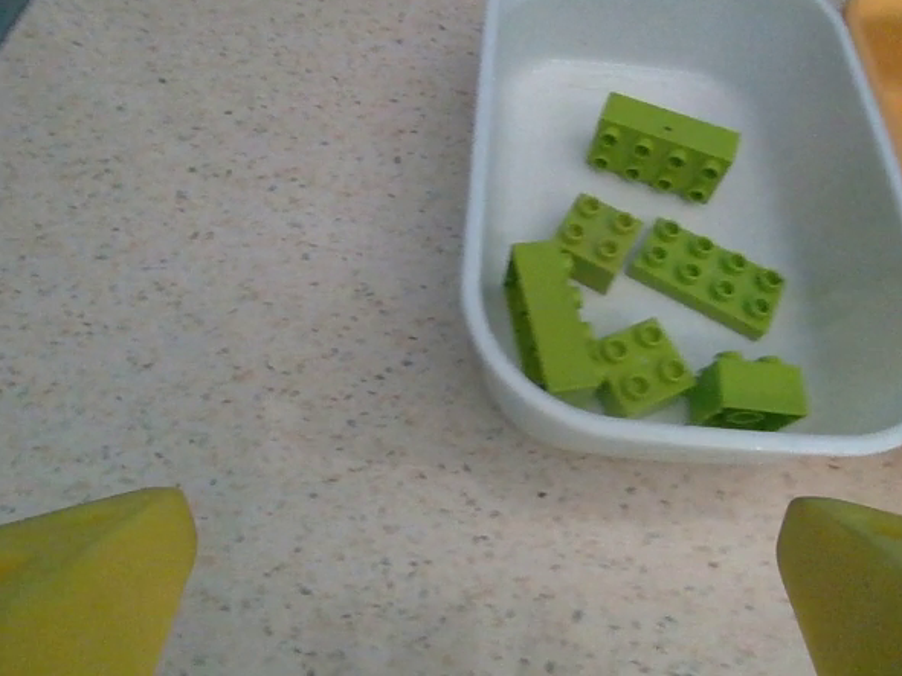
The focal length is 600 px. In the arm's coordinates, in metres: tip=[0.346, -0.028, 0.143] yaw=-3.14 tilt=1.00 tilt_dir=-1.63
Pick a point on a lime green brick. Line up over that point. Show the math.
Lime green brick: at (653, 145)
Where the gripper would land: (450, 596)
Error right in the picture ≈ 0.085 m
Error up in the picture ≈ 0.186 m
Picture right, in the arm's axes = (cos(yaw), sin(yaw)) = (cos(-3.14), sin(-3.14)) = (-1.000, -0.002)
Picture up, in the arm's axes = (-sin(yaw), cos(yaw)) = (0.002, -1.000)
Move = error right * picture right + error up * picture up = 0.085 * (-1.000, -0.002) + 0.186 * (0.002, -1.000) = (-0.085, -0.186) m
Target = tip + move = (0.346, -0.028) + (-0.085, -0.186) = (0.261, -0.214) m
Length of the move = sqrt((-0.085)^2 + (-0.186)^2) = 0.205 m
Lined up before moving (within 0.02 m)? 0.205 >= 0.02, so no
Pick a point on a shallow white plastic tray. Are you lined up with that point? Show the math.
Shallow white plastic tray: at (715, 38)
Where the gripper would land: (450, 596)
Error right in the picture ≈ 0.127 m
Error up in the picture ≈ 0.263 m
Picture right, in the arm's axes = (cos(yaw), sin(yaw)) = (cos(-3.14), sin(-3.14)) = (-1.000, -0.002)
Picture up, in the arm's axes = (-sin(yaw), cos(yaw)) = (0.002, -1.000)
Move = error right * picture right + error up * picture up = 0.127 * (-1.000, -0.002) + 0.263 * (0.002, -1.000) = (-0.126, -0.263) m
Target = tip + move = (0.346, -0.028) + (-0.126, -0.263) = (0.220, -0.291) m
Length of the move = sqrt((-0.126)^2 + (-0.263)^2) = 0.292 m
Lined up (within 0.02 m)? 0.292 >= 0.02, so no
